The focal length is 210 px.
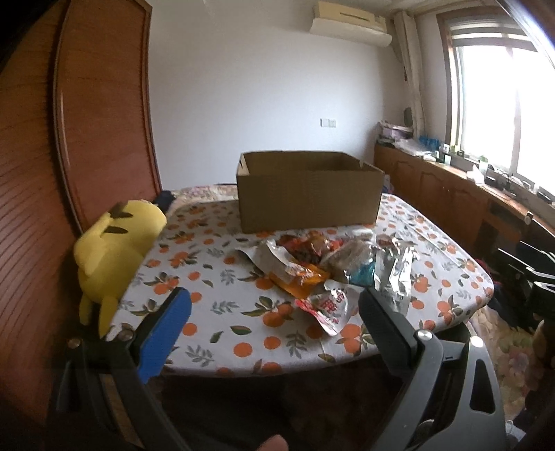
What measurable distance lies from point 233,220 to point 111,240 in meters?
0.40

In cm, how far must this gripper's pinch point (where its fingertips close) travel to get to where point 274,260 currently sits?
19.7

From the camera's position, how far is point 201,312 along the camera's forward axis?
0.26 meters

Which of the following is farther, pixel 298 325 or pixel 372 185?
pixel 372 185

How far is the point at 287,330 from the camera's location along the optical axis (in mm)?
236

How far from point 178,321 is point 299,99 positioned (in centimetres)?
225.2

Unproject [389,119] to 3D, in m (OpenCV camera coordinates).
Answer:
(1.335, -1.300, 1.994)

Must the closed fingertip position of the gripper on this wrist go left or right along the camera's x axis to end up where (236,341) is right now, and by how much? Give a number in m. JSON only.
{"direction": "left", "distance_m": 0.046}

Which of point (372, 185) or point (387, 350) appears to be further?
point (372, 185)

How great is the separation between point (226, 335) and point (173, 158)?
2244mm

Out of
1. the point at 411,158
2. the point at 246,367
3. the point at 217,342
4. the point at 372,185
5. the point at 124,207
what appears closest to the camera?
the point at 246,367

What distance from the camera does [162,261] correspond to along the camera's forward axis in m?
0.35

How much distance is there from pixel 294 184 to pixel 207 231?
0.687 feet

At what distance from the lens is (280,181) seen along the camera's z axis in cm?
38.2

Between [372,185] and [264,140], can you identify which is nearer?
[372,185]

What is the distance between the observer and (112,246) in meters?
0.48

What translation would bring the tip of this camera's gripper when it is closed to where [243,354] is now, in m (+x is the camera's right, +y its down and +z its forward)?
(-0.035, 0.104, 0.076)

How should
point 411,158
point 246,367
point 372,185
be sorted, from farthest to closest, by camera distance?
point 411,158
point 372,185
point 246,367

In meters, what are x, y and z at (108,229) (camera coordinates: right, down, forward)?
(-0.533, -0.001, 0.525)

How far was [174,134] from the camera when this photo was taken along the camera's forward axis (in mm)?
1880

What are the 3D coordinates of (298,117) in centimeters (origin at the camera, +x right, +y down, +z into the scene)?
(23.0, -115.3, 195.6)

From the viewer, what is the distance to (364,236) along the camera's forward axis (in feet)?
1.30

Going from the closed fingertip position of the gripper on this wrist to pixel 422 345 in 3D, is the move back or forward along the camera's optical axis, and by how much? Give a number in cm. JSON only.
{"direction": "back", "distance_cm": 7.3}

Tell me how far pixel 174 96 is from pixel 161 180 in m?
0.94

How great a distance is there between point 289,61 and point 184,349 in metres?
2.33

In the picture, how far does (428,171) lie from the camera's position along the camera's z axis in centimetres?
137.0

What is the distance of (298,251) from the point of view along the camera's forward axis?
14.03 inches
